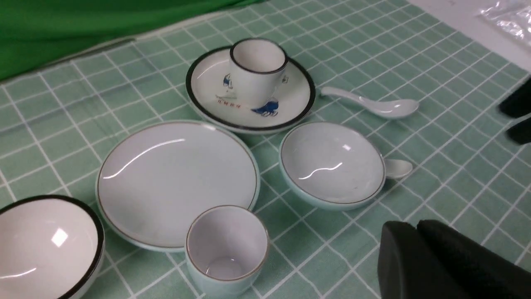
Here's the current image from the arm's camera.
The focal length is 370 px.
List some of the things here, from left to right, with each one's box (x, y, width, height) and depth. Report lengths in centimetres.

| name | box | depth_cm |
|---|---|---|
| white bowl | [0, 195, 105, 104] | 35.2 |
| green cloth | [0, 0, 259, 81] | 51.5 |
| white plate | [96, 121, 164, 131] | 42.8 |
| white cup | [185, 206, 84, 92] | 38.5 |
| white plate | [186, 47, 129, 87] | 55.4 |
| white cup | [230, 38, 59, 70] | 50.8 |
| white plate | [279, 122, 107, 88] | 49.0 |
| white ceramic spoon | [321, 86, 98, 33] | 56.2 |
| white ceramic spoon | [384, 159, 29, 20] | 48.1 |

